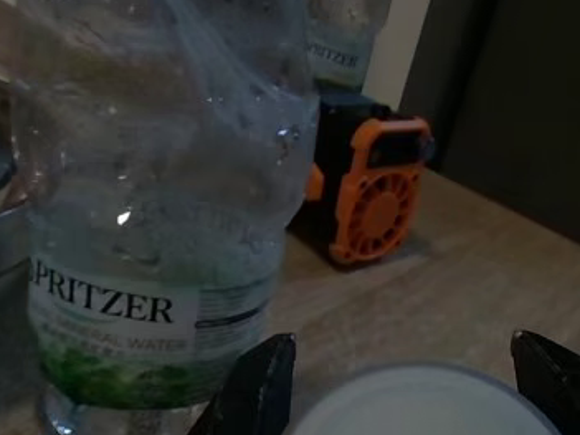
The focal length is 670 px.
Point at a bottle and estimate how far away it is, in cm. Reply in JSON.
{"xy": [166, 103], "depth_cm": 13.6}
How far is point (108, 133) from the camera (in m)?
0.139
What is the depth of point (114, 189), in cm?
14.3
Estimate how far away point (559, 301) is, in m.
0.409
